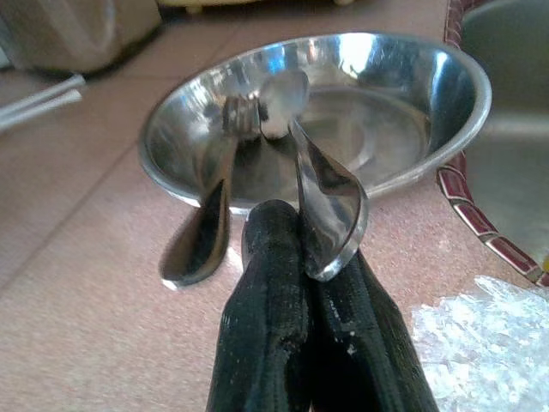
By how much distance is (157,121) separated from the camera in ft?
0.608

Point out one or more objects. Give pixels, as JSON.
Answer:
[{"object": "spoon", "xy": [329, 215]}]

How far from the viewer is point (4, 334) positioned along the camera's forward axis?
0.499 ft

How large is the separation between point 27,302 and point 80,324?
0.035 meters

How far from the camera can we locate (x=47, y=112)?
0.276 metres

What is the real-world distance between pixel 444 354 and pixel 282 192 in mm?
103

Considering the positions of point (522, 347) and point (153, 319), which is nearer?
point (522, 347)

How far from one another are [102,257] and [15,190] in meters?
0.101

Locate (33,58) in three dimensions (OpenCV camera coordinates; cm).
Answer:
(-20.8, -12.4, 29.2)

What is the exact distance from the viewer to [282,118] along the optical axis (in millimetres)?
207

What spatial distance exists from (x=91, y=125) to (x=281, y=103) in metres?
0.148

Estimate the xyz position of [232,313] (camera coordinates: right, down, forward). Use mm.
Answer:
(-8, 19, 61)

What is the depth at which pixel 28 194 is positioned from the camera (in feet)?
0.704

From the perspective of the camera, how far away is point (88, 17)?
268 millimetres

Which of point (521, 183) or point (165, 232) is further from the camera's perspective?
point (521, 183)

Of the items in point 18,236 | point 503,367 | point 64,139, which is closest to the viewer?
point 503,367

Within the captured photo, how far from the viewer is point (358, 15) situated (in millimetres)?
301

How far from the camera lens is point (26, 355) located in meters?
0.144
